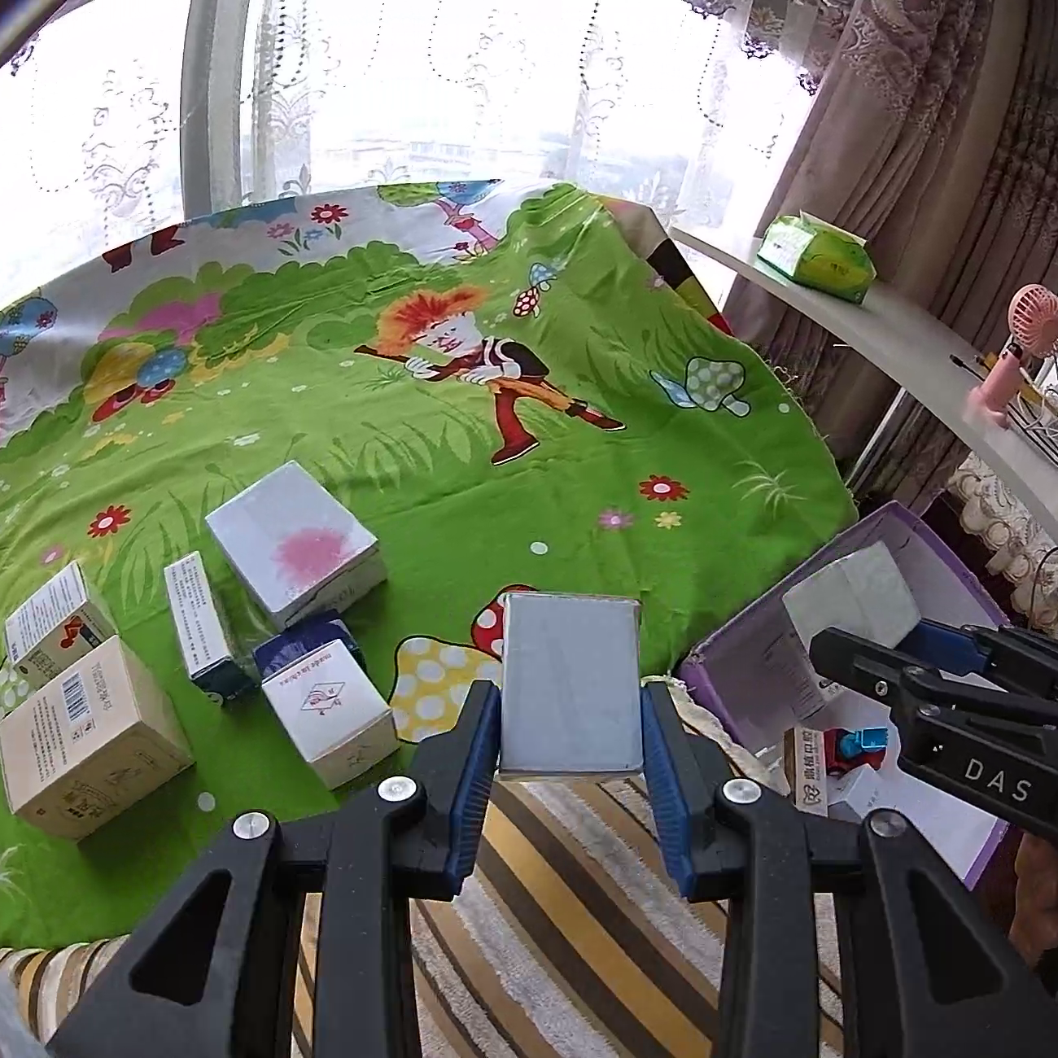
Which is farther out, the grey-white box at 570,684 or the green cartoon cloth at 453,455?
the green cartoon cloth
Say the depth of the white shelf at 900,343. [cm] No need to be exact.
approximately 48 centimetres
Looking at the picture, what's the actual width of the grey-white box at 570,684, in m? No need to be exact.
approximately 0.03 metres
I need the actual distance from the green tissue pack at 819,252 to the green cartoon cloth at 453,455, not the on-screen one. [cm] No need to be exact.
approximately 51 centimetres
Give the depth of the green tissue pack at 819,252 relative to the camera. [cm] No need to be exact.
approximately 47 centimetres
